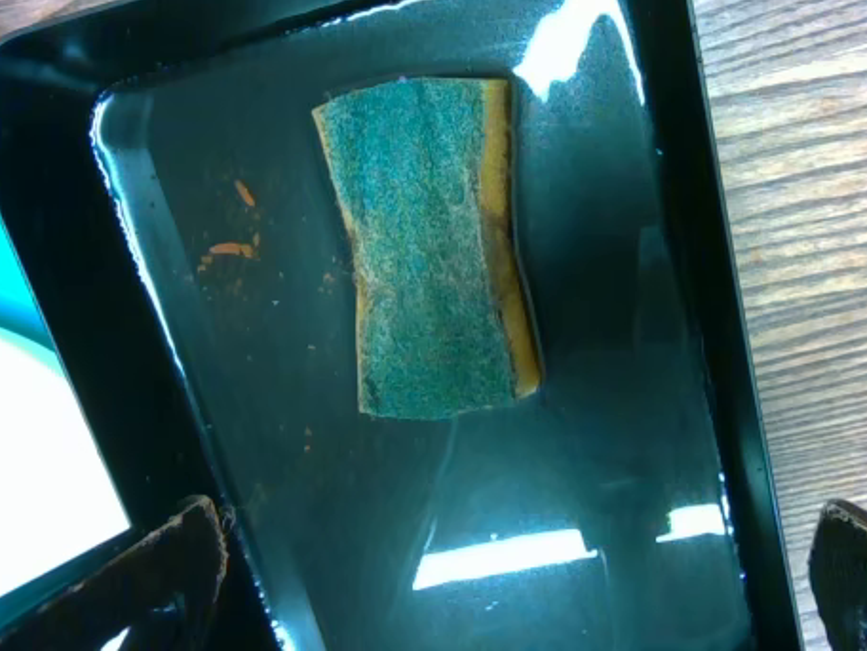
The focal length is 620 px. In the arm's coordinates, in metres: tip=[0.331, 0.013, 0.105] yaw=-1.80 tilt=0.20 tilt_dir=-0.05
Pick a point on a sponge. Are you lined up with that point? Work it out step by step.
Sponge: pixel (434, 252)
Going straight down, the gripper lands at: (526, 353)
Error right in the image ≈ -0.026 m
Error up in the image ≈ 0.031 m
Image right, in the arm's axes = (cos(yaw), sin(yaw)) = (cos(-1.80), sin(-1.80)) = (-0.227, -0.974)
Image up, in the arm's axes = (-sin(yaw), cos(yaw)) = (0.974, -0.227)
Move = error right × image right + error up × image up = -0.026 × (-0.227, -0.974) + 0.031 × (0.974, -0.227) = (0.036, 0.018) m
Goal = tip + move = (0.331, 0.013) + (0.036, 0.018) = (0.367, 0.031) m
Length of the move = √(0.036² + 0.018²) = 0.040 m
Lined up (within 0.02 m)? 0.040 ≥ 0.02, so no
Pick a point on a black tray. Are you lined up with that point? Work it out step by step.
Black tray: pixel (643, 463)
Going straight down, the gripper lands at: (526, 353)
Error right in the image ≈ 0.039 m
Error up in the image ≈ -0.045 m
Image right, in the arm's axes = (cos(yaw), sin(yaw)) = (cos(-1.80), sin(-1.80)) = (-0.227, -0.974)
Image up, in the arm's axes = (-sin(yaw), cos(yaw)) = (0.974, -0.227)
Move = error right × image right + error up × image up = 0.039 × (-0.227, -0.974) + (-0.045) × (0.974, -0.227) = (-0.053, -0.028) m
Goal = tip + move = (0.331, 0.013) + (-0.053, -0.028) = (0.278, -0.015) m
Length of the move = √((-0.053)² + (-0.028)²) = 0.060 m
Lined up (within 0.02 m)? 0.060 ≥ 0.02, so no
